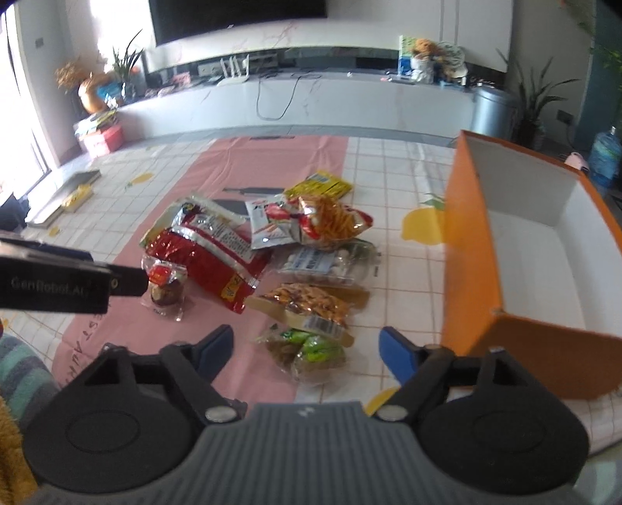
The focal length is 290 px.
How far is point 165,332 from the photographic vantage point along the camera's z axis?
27.7 centimetres

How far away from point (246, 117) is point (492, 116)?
151.0 cm

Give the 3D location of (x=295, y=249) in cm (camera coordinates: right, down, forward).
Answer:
(-1.4, -1.4, 34.0)

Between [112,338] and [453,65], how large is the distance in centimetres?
206.0

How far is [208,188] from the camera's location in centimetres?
46.6

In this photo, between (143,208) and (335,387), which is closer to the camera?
(335,387)

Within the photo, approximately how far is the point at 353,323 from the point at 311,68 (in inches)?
76.85

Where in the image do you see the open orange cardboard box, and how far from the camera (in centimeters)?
(505, 248), 33.3 centimeters

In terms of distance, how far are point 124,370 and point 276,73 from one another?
2039 mm

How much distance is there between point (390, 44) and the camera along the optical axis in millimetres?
1420

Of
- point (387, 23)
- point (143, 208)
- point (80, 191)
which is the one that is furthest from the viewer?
point (387, 23)

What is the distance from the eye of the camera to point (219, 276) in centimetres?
29.8

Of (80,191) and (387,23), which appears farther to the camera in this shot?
(387,23)

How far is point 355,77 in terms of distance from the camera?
4.953 ft

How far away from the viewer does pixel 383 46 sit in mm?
1441

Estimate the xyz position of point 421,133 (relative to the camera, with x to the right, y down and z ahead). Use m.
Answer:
(0.714, -0.803, 1.604)

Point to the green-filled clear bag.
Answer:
(311,349)

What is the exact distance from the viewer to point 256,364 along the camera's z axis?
0.252m

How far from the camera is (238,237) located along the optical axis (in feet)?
1.053
